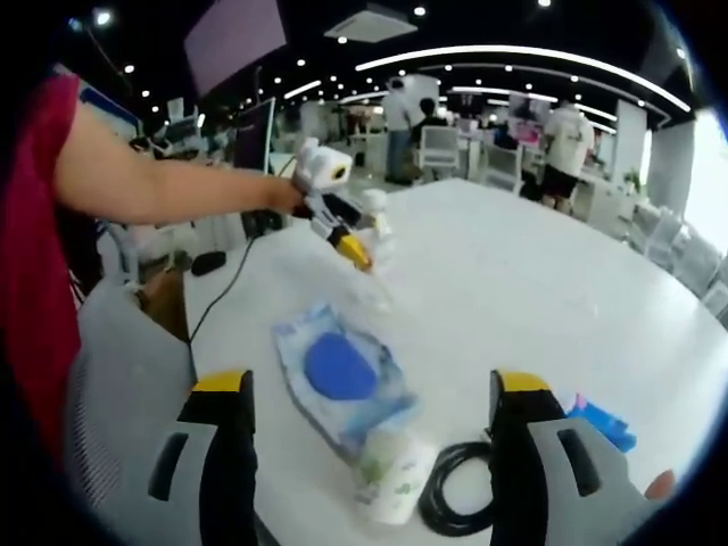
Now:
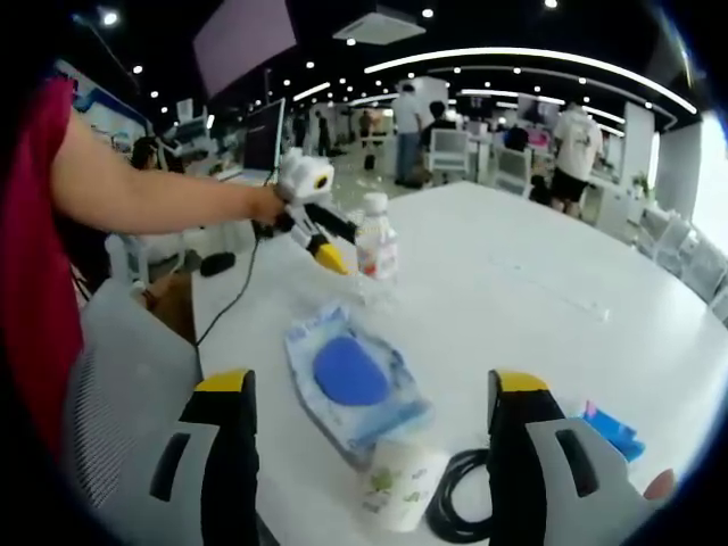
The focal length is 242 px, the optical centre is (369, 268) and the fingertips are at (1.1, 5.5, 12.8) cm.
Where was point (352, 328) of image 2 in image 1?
[341, 324]
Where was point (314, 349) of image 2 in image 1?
[304, 345]
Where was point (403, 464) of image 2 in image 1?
[393, 457]
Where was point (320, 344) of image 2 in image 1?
[309, 339]
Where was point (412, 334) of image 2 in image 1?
[403, 330]
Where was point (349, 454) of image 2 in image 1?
[340, 448]
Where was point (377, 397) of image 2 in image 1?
[366, 391]
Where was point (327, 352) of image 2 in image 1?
[316, 347]
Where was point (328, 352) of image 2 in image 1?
[317, 347]
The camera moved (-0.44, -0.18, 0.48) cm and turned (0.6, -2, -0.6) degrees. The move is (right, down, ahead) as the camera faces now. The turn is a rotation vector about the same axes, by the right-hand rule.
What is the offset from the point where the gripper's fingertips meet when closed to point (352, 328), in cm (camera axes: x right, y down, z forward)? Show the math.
Same point in image 1: (341, 324)
Lens distortion: small
Corrected for the turn = (341, 324) rotated by (-0.6, 2, 0.6) degrees = (349, 326)
Parallax in x = 349 − 352 = -3 px, too small to triangulate
Depth by eye ≈ 33.6 cm
Right of the camera ≈ -2.4 cm
Down from the camera ≈ 8.5 cm
Offset = (right, down, depth) − fingertips = (-2.4, 8.5, 33.6) − (1.1, 5.5, 12.8) = (-3.5, 3.0, 20.8) cm
Is that point where the fingertips would close? no
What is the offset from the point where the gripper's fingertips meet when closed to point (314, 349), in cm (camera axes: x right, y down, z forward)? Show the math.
Same point in image 1: (304, 345)
Lens distortion: small
Corrected for the turn = (304, 345) rotated by (-0.6, 2, 0.6) degrees = (312, 346)
Parallax in y = 346 − 349 = -3 px, too small to triangulate
Depth by eye ≈ 30.8 cm
Right of the camera ≈ -7.4 cm
Down from the camera ≈ 11.0 cm
Offset = (right, down, depth) − fingertips = (-7.4, 11.0, 30.8) − (1.1, 5.5, 12.8) = (-8.5, 5.5, 18.0) cm
Is that point where the fingertips would close? no
